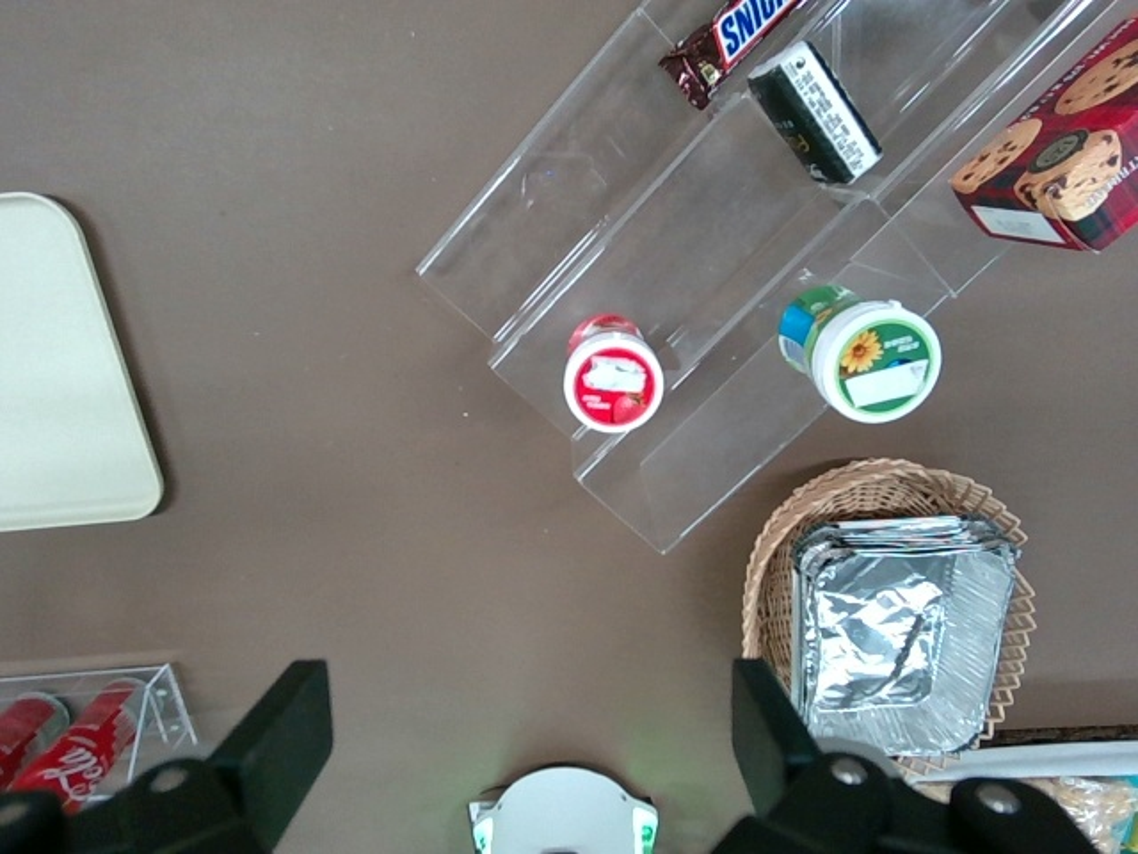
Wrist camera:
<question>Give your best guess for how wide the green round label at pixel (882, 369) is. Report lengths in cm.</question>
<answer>About 4.3 cm.</answer>
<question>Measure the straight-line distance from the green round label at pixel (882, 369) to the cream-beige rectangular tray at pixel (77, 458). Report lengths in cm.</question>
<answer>About 62.0 cm.</answer>
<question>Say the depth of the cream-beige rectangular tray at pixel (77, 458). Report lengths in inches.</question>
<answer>About 22.5 in.</answer>
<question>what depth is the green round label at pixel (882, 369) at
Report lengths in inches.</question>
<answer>About 12.2 in.</answer>
